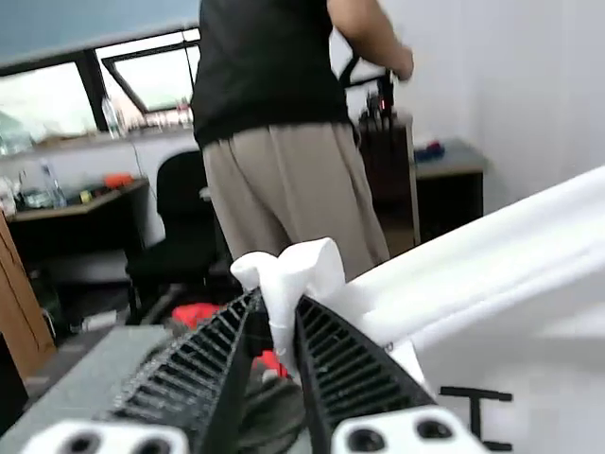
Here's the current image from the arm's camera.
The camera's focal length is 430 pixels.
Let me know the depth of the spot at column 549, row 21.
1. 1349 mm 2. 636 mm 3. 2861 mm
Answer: 1
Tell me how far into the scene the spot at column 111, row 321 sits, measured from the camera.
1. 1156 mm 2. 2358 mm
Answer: 2
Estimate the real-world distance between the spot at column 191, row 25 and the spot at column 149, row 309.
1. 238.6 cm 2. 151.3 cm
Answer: 2
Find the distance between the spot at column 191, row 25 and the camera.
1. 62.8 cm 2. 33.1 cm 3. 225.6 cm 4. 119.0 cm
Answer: 3
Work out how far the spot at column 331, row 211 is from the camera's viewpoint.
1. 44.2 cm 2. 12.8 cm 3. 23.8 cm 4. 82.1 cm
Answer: 4
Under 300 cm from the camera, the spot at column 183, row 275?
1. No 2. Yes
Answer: 2
